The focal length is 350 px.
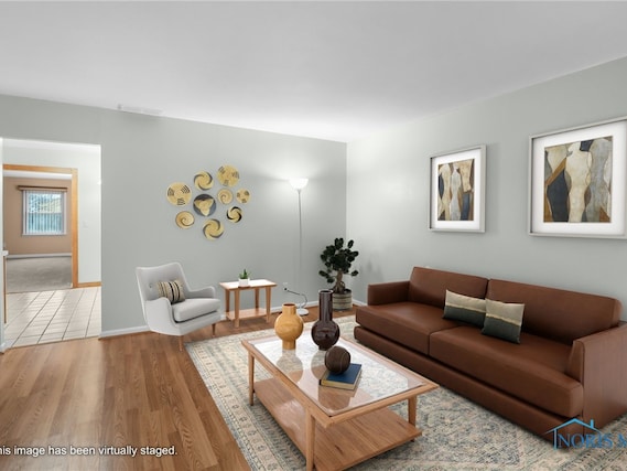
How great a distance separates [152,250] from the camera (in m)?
4.29

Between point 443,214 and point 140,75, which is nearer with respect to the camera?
point 140,75

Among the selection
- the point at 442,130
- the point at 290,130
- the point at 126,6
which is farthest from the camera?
the point at 290,130

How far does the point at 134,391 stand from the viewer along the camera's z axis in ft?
9.14

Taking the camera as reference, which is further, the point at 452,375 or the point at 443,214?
the point at 443,214

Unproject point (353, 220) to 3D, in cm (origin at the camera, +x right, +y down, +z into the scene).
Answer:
(64, -24, 558)

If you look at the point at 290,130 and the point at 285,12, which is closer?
the point at 285,12

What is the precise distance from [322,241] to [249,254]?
1.21m

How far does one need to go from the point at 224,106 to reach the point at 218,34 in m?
1.52

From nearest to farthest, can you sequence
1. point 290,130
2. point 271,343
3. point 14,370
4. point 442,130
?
1. point 271,343
2. point 14,370
3. point 442,130
4. point 290,130

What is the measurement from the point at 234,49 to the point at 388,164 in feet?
9.09

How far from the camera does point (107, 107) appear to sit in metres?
3.96

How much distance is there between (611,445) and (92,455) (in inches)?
121

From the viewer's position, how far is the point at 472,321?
9.91 ft

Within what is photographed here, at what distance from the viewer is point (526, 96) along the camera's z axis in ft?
10.5

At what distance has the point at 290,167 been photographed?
5204mm

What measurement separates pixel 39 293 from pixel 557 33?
793 cm

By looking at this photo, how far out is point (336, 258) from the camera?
5125 mm

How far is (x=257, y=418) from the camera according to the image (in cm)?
240

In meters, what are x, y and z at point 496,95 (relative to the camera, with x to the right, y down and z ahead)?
(1.81, -1.38, 3.44)

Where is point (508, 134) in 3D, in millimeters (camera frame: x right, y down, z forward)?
(1876, -973, 3351)

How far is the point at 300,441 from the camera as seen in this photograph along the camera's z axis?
2020 millimetres

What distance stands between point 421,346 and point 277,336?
4.00 ft
